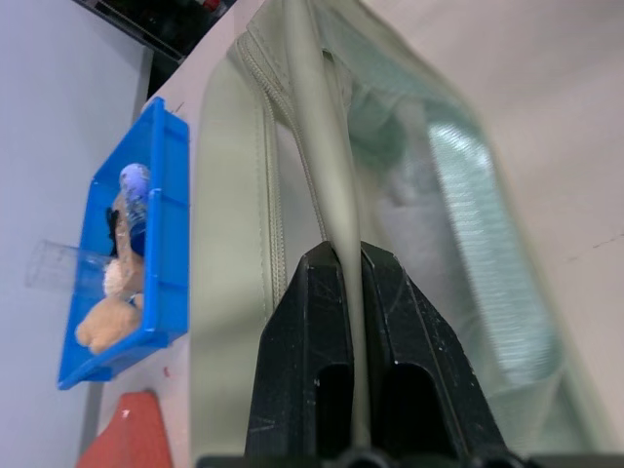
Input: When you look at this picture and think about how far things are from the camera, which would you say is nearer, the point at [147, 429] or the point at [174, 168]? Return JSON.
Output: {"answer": "point at [147, 429]"}
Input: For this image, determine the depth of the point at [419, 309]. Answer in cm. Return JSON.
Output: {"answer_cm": 6.7}
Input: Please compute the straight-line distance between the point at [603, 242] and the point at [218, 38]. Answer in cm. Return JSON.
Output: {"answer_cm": 63.7}
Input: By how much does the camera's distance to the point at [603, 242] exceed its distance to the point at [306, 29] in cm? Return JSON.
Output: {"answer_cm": 9.9}
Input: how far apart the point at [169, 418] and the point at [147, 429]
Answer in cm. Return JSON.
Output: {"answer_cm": 2.4}
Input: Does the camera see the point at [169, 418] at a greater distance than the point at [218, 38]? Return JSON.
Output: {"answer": false}
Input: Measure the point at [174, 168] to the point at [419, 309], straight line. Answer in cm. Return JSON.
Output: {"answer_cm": 51.2}
